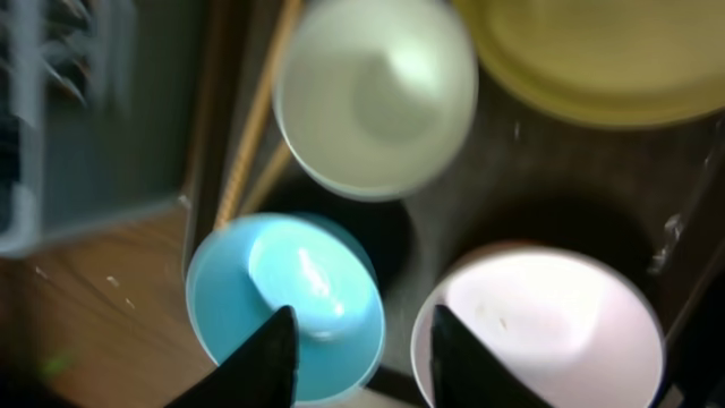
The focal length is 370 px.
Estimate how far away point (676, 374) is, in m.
0.218
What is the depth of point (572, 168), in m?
0.206
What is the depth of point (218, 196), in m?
0.254
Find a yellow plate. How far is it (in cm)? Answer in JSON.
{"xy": [613, 62], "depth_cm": 19.0}
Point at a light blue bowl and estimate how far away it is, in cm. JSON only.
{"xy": [230, 311], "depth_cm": 24.5}
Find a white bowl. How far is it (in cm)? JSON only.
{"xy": [354, 118], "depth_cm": 16.1}
